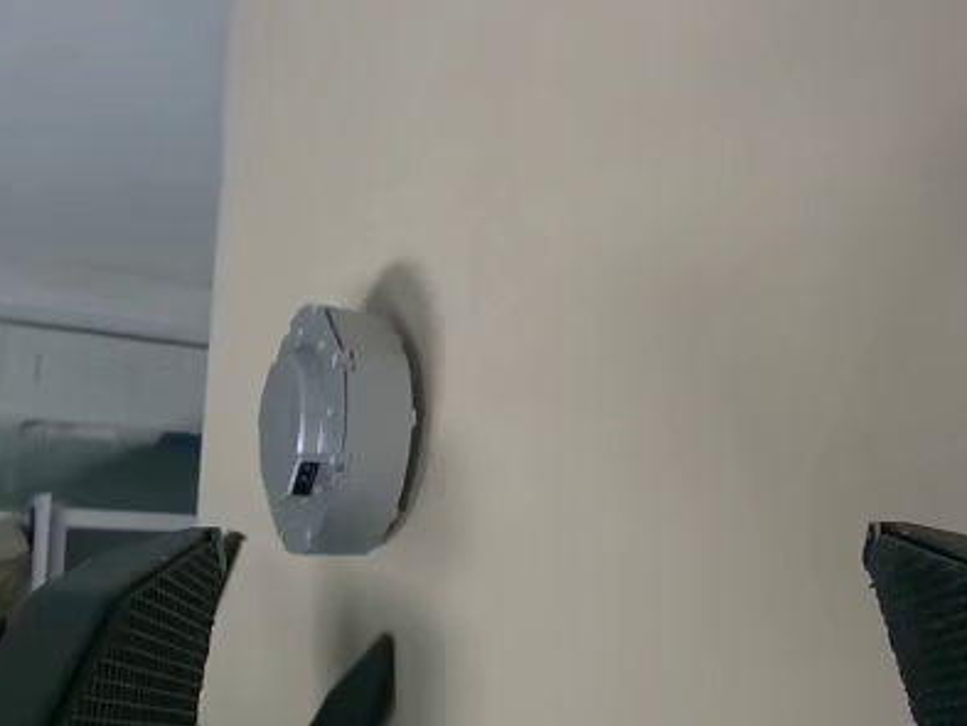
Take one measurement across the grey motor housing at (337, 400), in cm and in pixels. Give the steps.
Real span ≈ 9.1 cm
Opposite edges: (337, 308), (337, 552)
Span in the image = 552 - 308 = 244 px
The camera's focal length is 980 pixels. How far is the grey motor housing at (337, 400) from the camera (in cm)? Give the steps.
Distance from the camera = focal length * real span / span in the image = 980 * 9.1 / 244 = 36.5 cm
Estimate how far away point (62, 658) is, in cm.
6.7
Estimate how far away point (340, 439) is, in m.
0.341
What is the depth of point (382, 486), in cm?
35.4
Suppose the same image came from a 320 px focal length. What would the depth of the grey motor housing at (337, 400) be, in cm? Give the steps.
Distance from the camera = focal length * real span / span in the image = 320 * 9.1 / 244 = 11.9 cm
